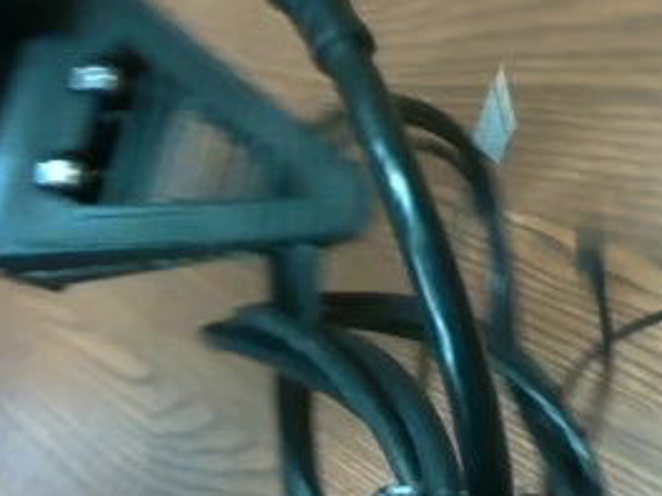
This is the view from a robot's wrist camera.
Of the two, the spot at pixel x=392, y=13 and the spot at pixel x=78, y=13, the one nearest the camera is the spot at pixel x=78, y=13.
The range from the camera to the spot at pixel x=577, y=384 is 13.5 inches.
The photo places the spot at pixel x=189, y=341 at a depth of 20.5 inches.
